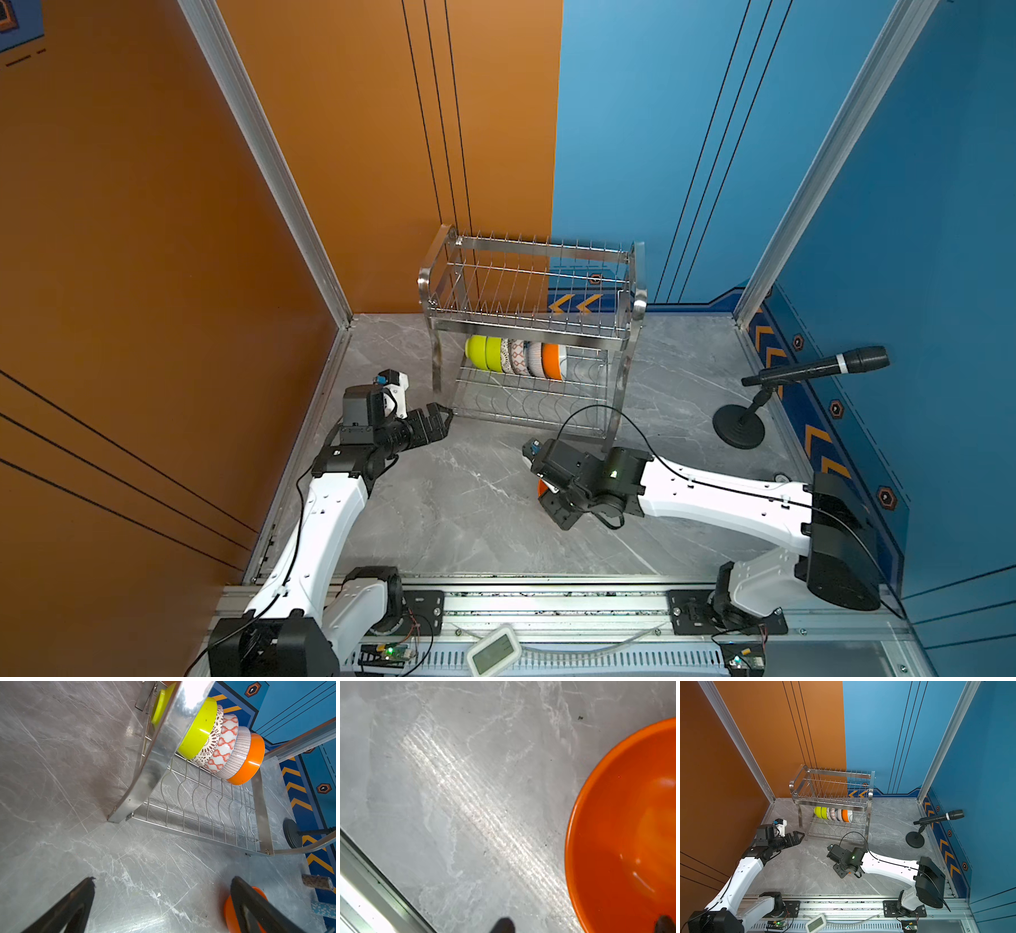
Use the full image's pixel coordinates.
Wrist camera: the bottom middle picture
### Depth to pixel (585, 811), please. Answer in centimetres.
13.9 cm

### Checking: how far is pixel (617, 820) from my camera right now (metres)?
0.174 m

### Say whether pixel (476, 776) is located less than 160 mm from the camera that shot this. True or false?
false

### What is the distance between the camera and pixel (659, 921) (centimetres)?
9.0 cm

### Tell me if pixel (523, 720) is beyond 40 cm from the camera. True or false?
false

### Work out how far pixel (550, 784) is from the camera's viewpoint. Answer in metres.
0.194 m

